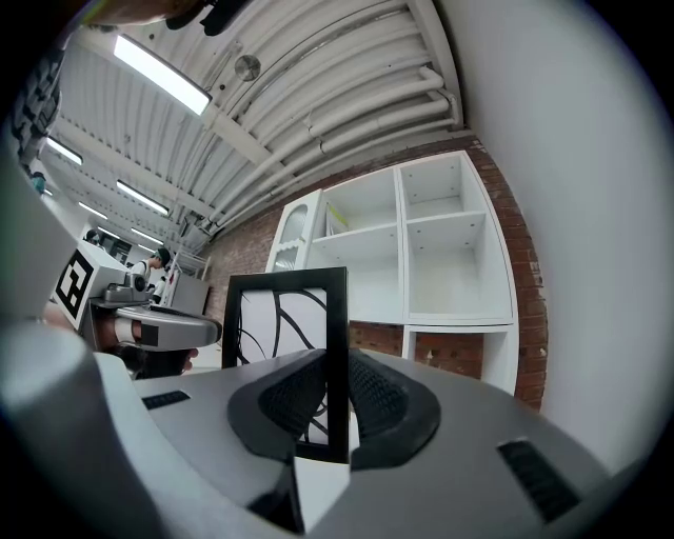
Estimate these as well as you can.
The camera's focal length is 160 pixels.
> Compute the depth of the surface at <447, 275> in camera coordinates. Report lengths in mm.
The camera is 584 mm from the surface at <447, 275>.
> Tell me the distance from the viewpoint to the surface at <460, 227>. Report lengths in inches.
17.9 in or so.
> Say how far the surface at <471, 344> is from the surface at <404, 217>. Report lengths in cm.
~57.5 cm
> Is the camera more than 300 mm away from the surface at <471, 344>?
yes
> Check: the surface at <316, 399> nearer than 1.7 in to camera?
no
